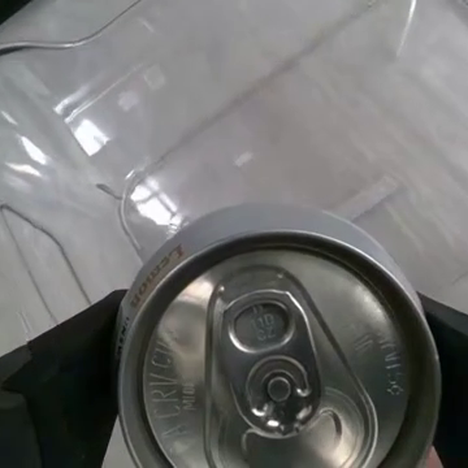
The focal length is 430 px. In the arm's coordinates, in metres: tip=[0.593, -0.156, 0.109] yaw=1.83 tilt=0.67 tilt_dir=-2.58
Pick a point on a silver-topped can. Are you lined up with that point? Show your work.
Silver-topped can: pixel (277, 375)
Going straight down, the gripper lands at: (268, 307)
Offset right in the picture ≈ 0.006 m
Offset up in the picture ≈ -0.015 m
Picture right, in the arm's axes = (cos(yaw), sin(yaw)) = (cos(1.83), sin(1.83)) = (-0.256, 0.967)
Picture up, in the arm's axes = (-sin(yaw), cos(yaw)) = (-0.967, -0.256)
Move = offset right × picture right + offset up × picture up = 0.006 × (-0.256, 0.967) + (-0.015) × (-0.967, -0.256) = (0.013, 0.010) m
New position = tip + move = (0.593, -0.156) + (0.013, 0.010) = (0.606, -0.146) m
Length of the move = √(0.013² + 0.010²) = 0.016 m
Lined up (within 0.02 m)? 0.016 < 0.02, so yes
